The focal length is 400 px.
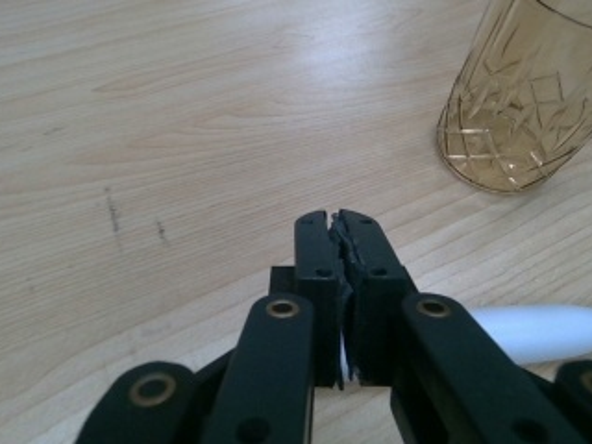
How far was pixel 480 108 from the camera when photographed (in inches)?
7.85

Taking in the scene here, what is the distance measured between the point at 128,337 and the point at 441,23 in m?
0.315

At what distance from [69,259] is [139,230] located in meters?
0.035

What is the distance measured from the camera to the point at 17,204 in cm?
20.7

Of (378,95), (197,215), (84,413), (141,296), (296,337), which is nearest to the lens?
(296,337)

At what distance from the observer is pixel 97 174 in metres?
0.219

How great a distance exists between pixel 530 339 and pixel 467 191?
90 millimetres

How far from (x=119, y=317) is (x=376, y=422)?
0.395 feet

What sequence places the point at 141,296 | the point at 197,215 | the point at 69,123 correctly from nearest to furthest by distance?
the point at 141,296 → the point at 197,215 → the point at 69,123

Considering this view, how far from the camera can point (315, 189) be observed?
0.735 ft

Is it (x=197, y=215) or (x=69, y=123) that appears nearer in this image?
(x=197, y=215)

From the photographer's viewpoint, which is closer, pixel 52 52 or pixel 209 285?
pixel 209 285

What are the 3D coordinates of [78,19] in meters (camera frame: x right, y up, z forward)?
(-0.160, 0.149, 0.291)

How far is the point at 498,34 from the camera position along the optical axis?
6.97 inches

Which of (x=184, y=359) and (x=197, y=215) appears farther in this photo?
(x=197, y=215)

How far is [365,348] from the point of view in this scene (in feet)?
0.259

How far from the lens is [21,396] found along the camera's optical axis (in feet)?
0.526

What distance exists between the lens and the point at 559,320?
6.95 inches

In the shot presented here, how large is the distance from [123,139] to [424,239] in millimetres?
180

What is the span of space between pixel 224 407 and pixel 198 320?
0.446 feet

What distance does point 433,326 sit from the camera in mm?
67

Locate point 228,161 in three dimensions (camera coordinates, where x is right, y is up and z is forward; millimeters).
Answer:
(-39, 34, 230)

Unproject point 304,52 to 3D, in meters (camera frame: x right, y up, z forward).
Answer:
(0.006, 0.121, 0.286)
